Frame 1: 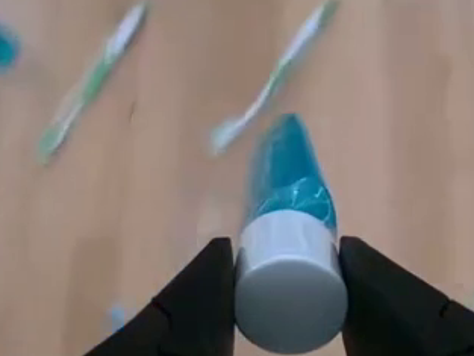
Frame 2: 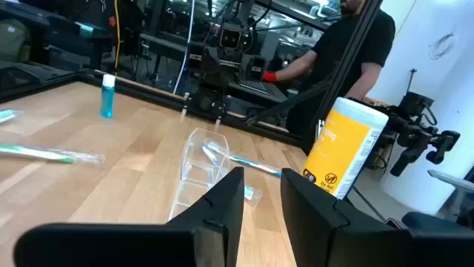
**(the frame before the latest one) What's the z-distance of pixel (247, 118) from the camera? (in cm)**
45.7 centimeters or so.

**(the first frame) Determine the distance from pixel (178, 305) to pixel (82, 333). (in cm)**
I'd say 39.9 centimeters.

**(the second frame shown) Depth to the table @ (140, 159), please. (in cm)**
About 42.9 centimeters.

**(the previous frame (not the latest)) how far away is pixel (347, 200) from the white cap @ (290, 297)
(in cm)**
About 34.3 centimeters.

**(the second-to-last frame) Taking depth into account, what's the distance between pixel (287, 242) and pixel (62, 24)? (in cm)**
Best guess: 50.3 centimeters.

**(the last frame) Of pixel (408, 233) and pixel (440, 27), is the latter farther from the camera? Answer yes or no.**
Yes.

